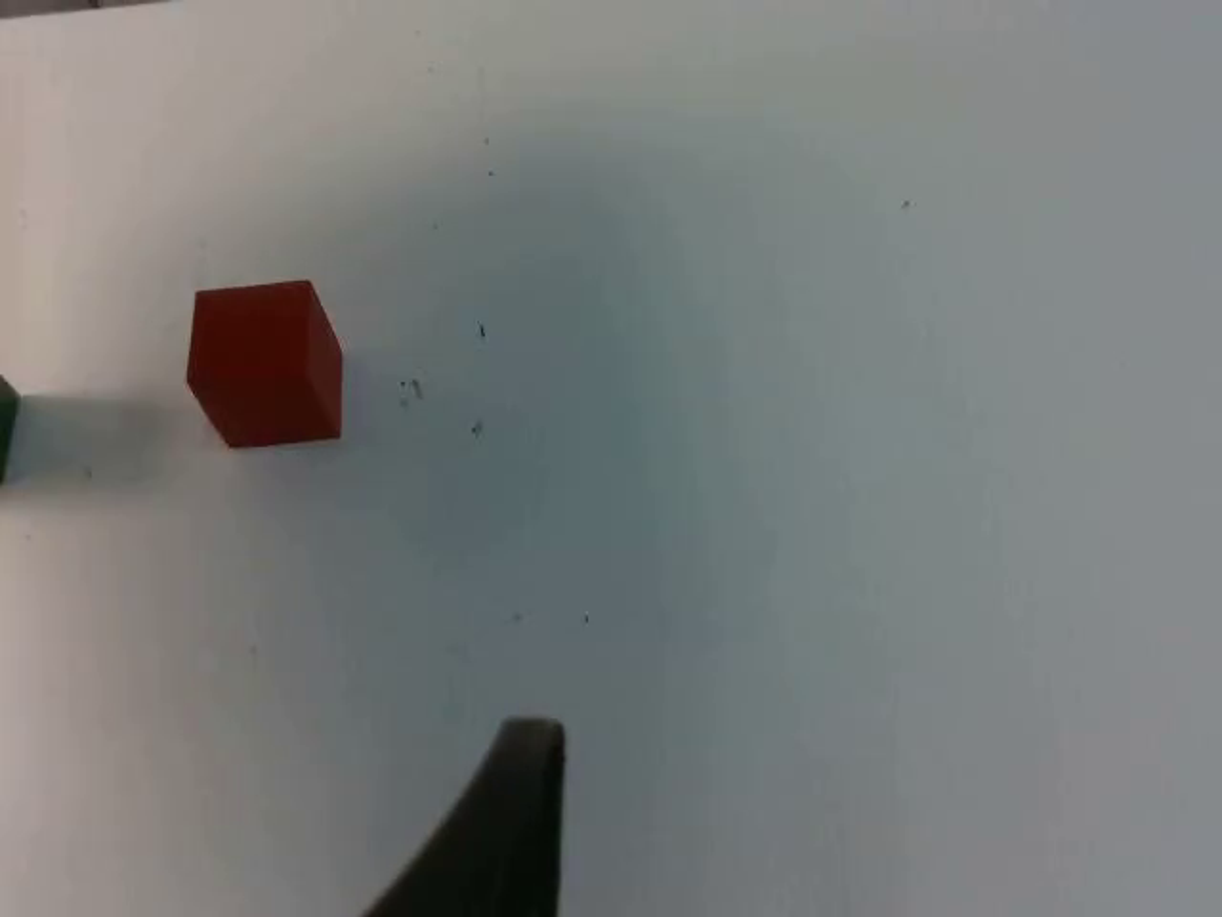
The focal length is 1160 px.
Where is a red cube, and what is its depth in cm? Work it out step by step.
Position in the image: (264, 367)
Edges: (256, 287), (272, 443)
Size in the image = √((272 - 256)² + (443 - 287)²) = 157 px
Real size ≈ 6.7 cm
Distance from the camera = focal length × real size / size in the image = 1160 × 6.7 / 157 = 49.5 cm
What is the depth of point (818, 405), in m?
0.508
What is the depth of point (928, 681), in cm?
44.1
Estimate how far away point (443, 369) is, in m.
0.533
